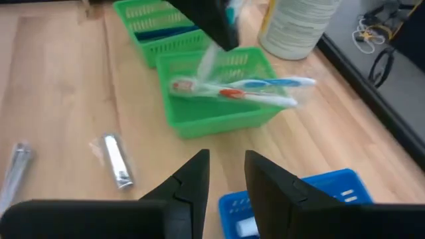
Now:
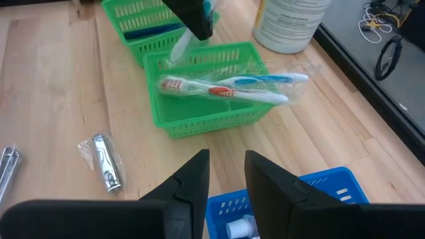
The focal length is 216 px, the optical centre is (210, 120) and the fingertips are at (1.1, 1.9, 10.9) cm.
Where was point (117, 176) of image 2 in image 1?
[128, 174]
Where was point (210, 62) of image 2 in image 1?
[219, 65]
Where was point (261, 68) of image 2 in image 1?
[270, 73]
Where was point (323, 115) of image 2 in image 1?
[326, 119]
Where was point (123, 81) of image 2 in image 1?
[133, 81]
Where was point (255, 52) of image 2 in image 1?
[264, 57]
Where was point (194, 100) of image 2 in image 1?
[205, 102]
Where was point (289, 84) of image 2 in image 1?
[298, 88]
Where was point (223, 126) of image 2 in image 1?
[233, 127]
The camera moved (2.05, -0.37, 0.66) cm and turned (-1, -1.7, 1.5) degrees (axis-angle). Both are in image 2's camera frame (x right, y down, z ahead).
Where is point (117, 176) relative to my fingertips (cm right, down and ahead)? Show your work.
In image 1: (128, 174)
Lens distortion: small
Without the rotation = (128, 174) rotated by (1, 1.7, -1.5) degrees = (137, 171)
Parallax in x = 137 - 117 = 20 px
Pixels from centre = 137 - 210 = -73 px
Depth = (focal length * move right - pixels from centre * move ahead) / parallax = (216 * 2.05 - (-73) * 0.66) / 20 = (442.8 - (-48.18)) / 20 = 490.98 / 20 = 24.5 cm
Right of the camera = (x - centre x) * depth / focal length = (117 - 210) * 24.5 / 216 = -10.5 cm
Down from the camera = (y - centre y) * depth / focal length = (176 - 120) * 24.5 / 216 = 6.4 cm
From the fingertips = (right, down, depth) - fingertips = (-10.5, 6.4, 24.5) - (1.1, 1.9, 10.9) = (-11.6, 4.5, 13.6) cm
Is that point where the fingertips would close? no
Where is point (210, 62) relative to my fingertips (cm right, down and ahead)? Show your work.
In image 1: (219, 65)
Lens distortion: small
Without the rotation = (219, 65) rotated by (1, 1.7, -1.5) degrees = (224, 61)
Parallax in x = 224 - 210 = 14 px
Pixels from centre = 224 - 210 = 14 px
Depth = (focal length * move right - pixels from centre * move ahead) / parallax = (216 * 2.05 - 14 * 0.66) / 14 = (442.8 - 9.24) / 14 = 433.56 / 14 = 31.0 cm
Right of the camera = (x - centre x) * depth / focal length = (210 - 210) * 31.0 / 216 = 0.0 cm
Down from the camera = (y - centre y) * depth / focal length = (62 - 120) * 31.0 / 216 = -8.3 cm
From the fingertips = (right, down, depth) - fingertips = (0.0, -8.3, 31.0) - (1.1, 1.9, 10.9) = (-1.1, -10.2, 20.1) cm
Is that point where the fingertips would close? no
